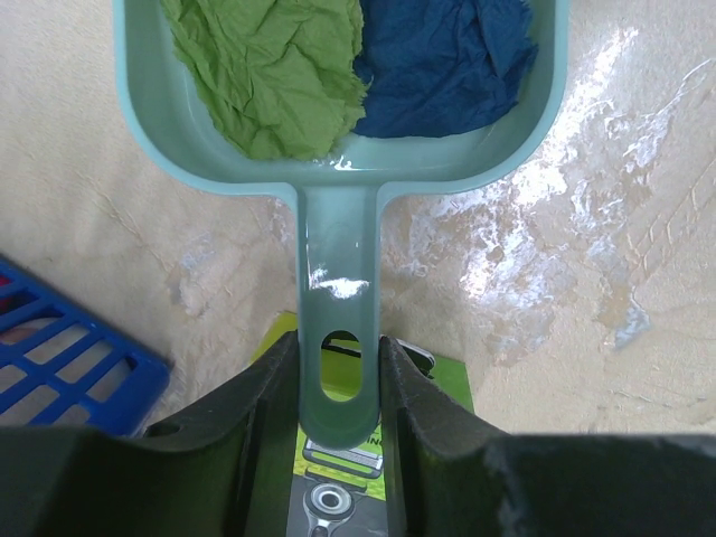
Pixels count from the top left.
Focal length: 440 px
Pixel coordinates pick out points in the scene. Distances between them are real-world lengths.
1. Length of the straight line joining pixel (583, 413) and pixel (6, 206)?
312 mm
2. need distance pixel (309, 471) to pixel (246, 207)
122 mm
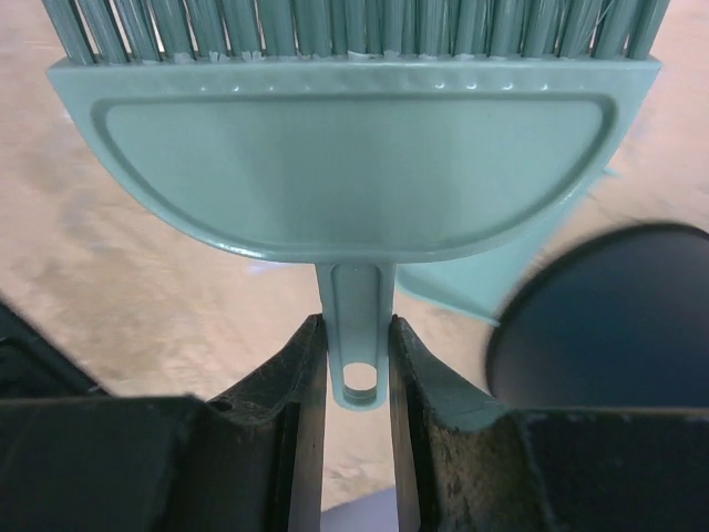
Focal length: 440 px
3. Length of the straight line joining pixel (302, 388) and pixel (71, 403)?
56 mm
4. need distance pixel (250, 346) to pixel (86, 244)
136 mm
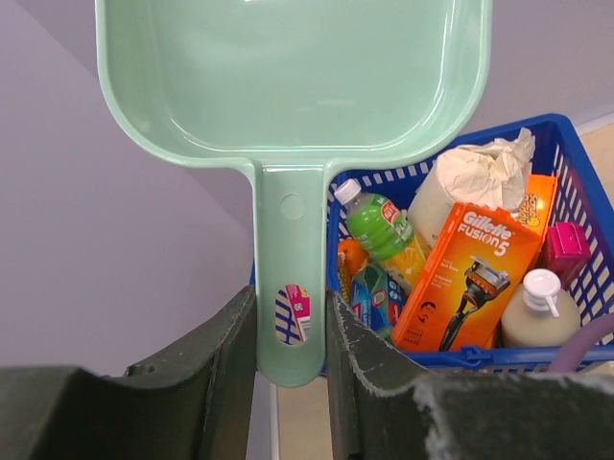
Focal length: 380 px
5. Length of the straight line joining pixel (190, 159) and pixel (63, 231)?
347 mm
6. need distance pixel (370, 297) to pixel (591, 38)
494 mm
